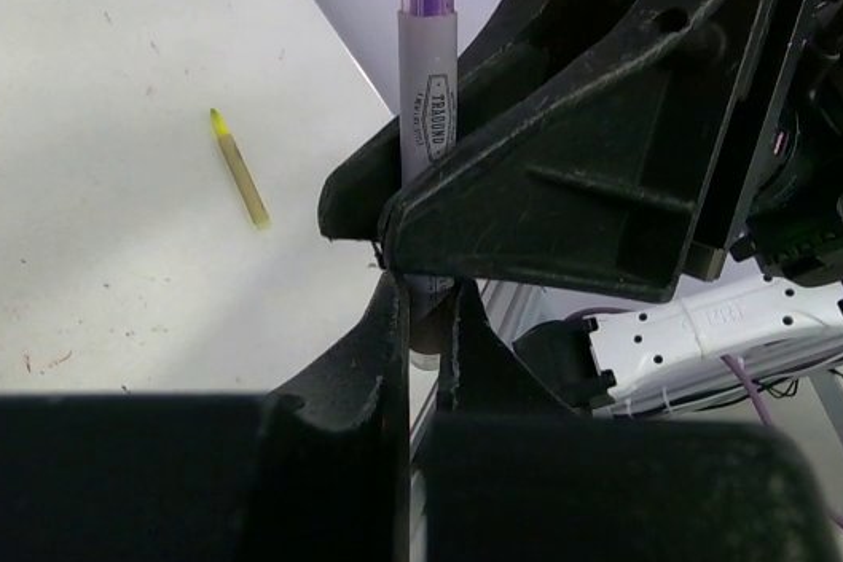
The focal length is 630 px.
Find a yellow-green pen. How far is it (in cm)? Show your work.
Position in the image: (227, 139)
Endpoints: (212, 111), (265, 228)
Size in pixels = sqrt((265 - 212)**2 + (228 - 111)**2) = 128 px
True size ~ 10.6 cm
Distance = focal length * true size / size in pixels = 630 * 10.6 / 128 = 52.2 cm
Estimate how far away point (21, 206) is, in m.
0.348
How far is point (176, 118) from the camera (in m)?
0.470
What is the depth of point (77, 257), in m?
0.362
